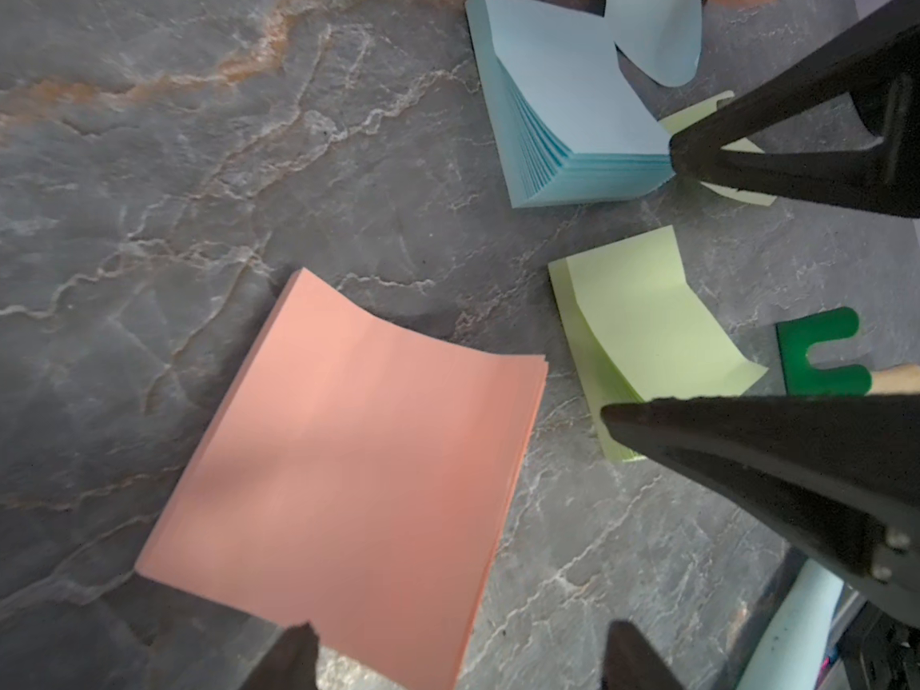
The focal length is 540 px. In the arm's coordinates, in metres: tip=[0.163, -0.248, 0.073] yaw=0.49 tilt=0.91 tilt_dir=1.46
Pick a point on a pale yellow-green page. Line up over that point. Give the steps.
Pale yellow-green page: pixel (668, 347)
Where the gripper would land: (358, 618)
Error right in the image ≈ 0.128 m
Error up in the image ≈ 0.077 m
Image right, in the arm's axes = (cos(yaw), sin(yaw)) = (cos(0.49), sin(0.49)) = (0.882, 0.471)
Image up, in the arm's axes = (-sin(yaw), cos(yaw)) = (-0.471, 0.882)
Move = error right · image right + error up · image up = 0.128 · (0.882, 0.471) + 0.077 · (-0.471, 0.882) = (0.077, 0.128) m
Goal = tip + move = (0.163, -0.248) + (0.077, 0.128) = (0.240, -0.120) m
Distance to move = √(0.077² + 0.128²) = 0.149 m
Already lined up (within 0.02 m)? 0.149 ≥ 0.02, so no
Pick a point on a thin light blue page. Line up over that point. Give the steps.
Thin light blue page: pixel (652, 1)
Where the gripper would land: (358, 618)
Error right in the image ≈ 0.162 m
Error up in the image ≈ 0.258 m
Image right, in the arm's axes = (cos(yaw), sin(yaw)) = (cos(0.49), sin(0.49)) = (0.882, 0.471)
Image up, in the arm's axes = (-sin(yaw), cos(yaw)) = (-0.471, 0.882)
Move = error right · image right + error up · image up = 0.162 · (0.882, 0.471) + 0.258 · (-0.471, 0.882) = (0.021, 0.304) m
Goal = tip + move = (0.163, -0.248) + (0.021, 0.304) = (0.184, 0.056) m
Distance to move = √(0.021² + 0.304²) = 0.305 m
Already lined up (within 0.02 m)? 0.305 ≥ 0.02, so no
